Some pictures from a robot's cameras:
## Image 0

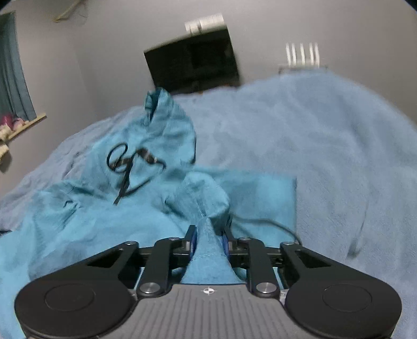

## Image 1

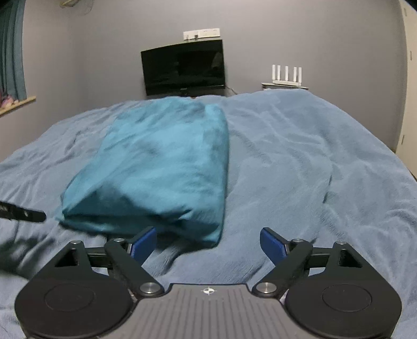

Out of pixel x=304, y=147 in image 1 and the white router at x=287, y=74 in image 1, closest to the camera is pixel x=304, y=147 in image 1.
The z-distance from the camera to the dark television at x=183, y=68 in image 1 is 1.8 m.
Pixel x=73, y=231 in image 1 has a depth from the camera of 0.3 m.
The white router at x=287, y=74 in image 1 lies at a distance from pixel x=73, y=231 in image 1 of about 1.9 m.
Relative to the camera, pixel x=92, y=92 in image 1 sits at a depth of 2.1 m.
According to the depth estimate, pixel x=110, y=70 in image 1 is 2.0 m from the camera.
